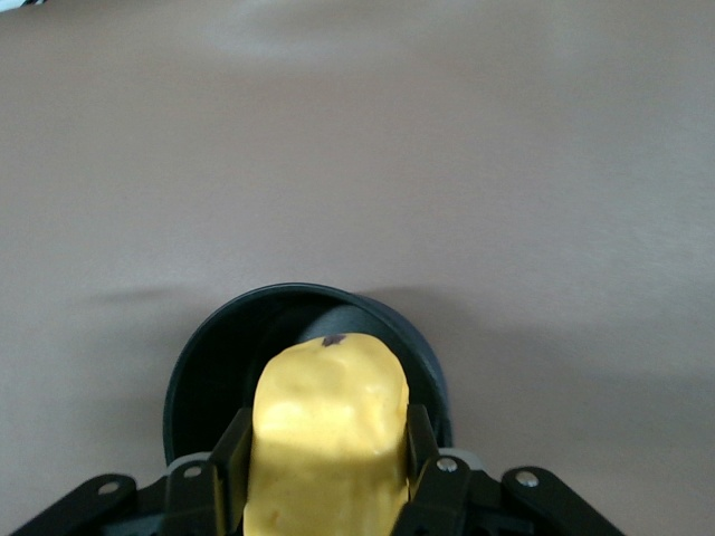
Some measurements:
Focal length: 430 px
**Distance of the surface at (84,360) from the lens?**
About 14.9 inches

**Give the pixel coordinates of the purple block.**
The camera can't see the purple block from here.

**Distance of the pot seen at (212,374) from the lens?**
About 11.3 inches

